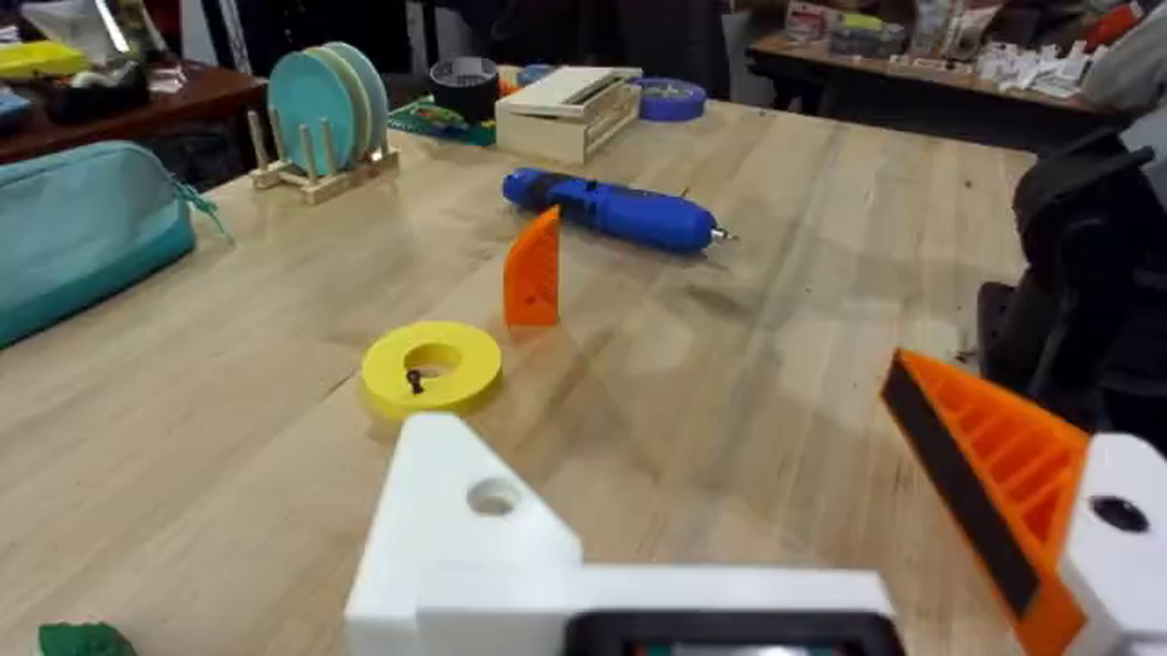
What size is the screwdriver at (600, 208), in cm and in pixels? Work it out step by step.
True size ~ 22.2 cm
Endpoints: (501, 189), (734, 236)
Size in pixels = sqrt((734 - 501)**2 + (236 - 189)**2) = 238 px
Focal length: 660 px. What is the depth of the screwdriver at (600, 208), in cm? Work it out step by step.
Distance = focal length * true size / size in pixels = 660 * 22.2 / 238 = 61.6 cm
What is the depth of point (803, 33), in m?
1.699
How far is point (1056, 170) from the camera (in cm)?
37.2
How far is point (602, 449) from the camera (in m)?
0.391
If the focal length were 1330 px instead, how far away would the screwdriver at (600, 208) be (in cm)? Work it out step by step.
Distance = focal length * true size / size in pixels = 1330 * 22.2 / 238 = 124.1 cm
